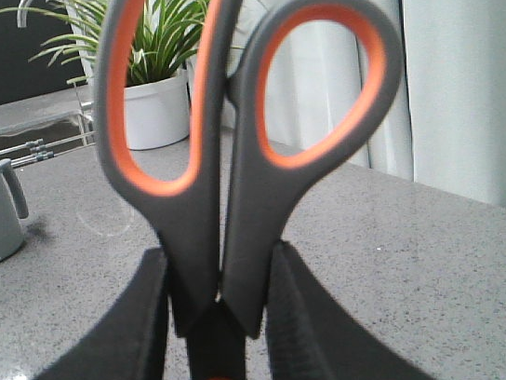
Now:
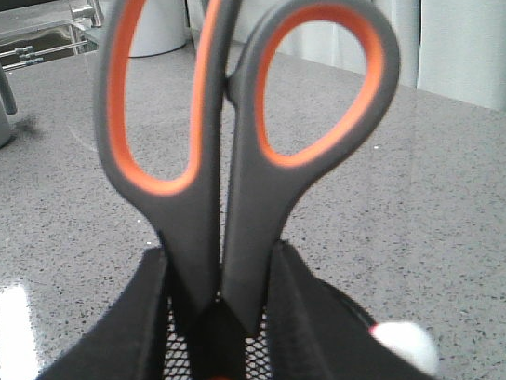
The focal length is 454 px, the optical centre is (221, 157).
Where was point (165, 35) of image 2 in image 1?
[168, 129]
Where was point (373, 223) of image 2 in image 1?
[381, 336]
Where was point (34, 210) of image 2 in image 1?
[46, 327]
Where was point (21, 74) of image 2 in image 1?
[32, 170]
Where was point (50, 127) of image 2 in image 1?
[60, 230]
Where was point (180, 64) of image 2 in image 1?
[185, 157]
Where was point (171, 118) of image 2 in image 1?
hidden
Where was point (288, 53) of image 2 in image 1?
[289, 144]
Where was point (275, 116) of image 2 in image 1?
hidden
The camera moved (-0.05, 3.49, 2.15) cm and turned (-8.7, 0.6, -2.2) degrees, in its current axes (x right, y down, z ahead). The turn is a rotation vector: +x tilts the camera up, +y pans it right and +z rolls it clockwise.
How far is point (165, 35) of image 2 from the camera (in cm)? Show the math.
Same point in image 1: (168, 129)
Lens distortion: small
Without the rotation = (168, 129) rotated by (8.7, -0.6, 2.2) degrees = (164, 56)
Shift in y = 56 - 35 = 21 px
Pixels from centre = 56 - 157 = -101 px
Depth = (focal length · move down - pixels from centre · move ahead) / shift = (454 · 3.49 - (-101) · 2.15) / 21 = (1584.46 - (-217.15)) / 21 = 1801.61 / 21 = 85.8 cm
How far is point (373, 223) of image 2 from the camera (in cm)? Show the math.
Same point in image 1: (381, 336)
Lens distortion: small
Without the rotation = (381, 336) rotated by (8.7, -0.6, 2.2) degrees = (363, 265)
Shift in y = 265 - 223 = 42 px
Pixels from centre = 265 - 157 = 108 px
Depth = (focal length · move down - pixels from centre · move ahead) / shift = (454 · 3.49 - 108 · 2.15) / 42 = (1584.46 - 232.2) / 42 = 1352.26 / 42 = 32.2 cm
